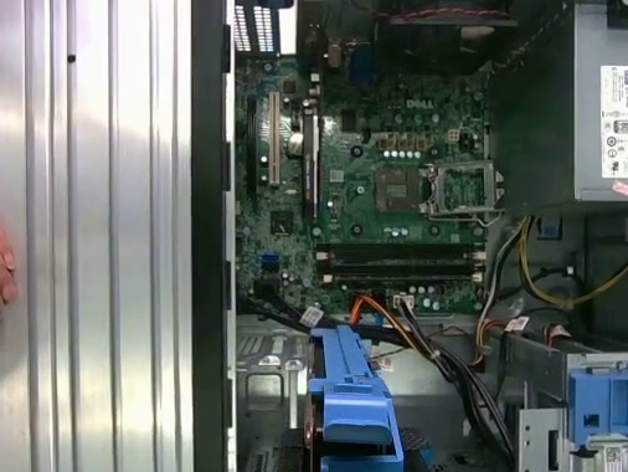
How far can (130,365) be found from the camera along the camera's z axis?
1.575ft

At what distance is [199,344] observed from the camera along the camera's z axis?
31.0cm

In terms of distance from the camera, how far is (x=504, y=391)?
1.363 ft

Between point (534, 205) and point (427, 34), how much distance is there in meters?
0.160

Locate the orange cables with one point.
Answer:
(380, 306)

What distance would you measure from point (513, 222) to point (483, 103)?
122mm

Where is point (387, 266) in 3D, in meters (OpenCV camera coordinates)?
(0.071, 0.029, 0.470)

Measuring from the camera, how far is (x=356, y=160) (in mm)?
483

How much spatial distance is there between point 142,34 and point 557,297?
1.618 feet

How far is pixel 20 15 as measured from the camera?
497mm

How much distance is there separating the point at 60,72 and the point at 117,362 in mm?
293

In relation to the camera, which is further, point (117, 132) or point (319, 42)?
point (117, 132)

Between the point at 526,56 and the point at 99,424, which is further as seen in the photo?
the point at 99,424

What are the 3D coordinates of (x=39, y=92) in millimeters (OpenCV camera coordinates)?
(-272, -141, 492)

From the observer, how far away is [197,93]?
1.047 ft

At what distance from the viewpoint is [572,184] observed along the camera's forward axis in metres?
0.345

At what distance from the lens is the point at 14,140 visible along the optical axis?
48.8 centimetres

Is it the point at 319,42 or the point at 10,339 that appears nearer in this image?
the point at 319,42
